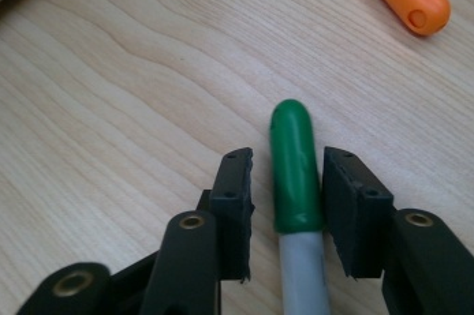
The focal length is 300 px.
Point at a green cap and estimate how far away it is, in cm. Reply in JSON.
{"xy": [295, 175], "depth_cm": 8.7}
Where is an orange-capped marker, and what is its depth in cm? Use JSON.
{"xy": [420, 4], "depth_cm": 11.8}
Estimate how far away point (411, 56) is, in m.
0.127
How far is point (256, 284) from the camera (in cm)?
10.4
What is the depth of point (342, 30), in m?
0.131
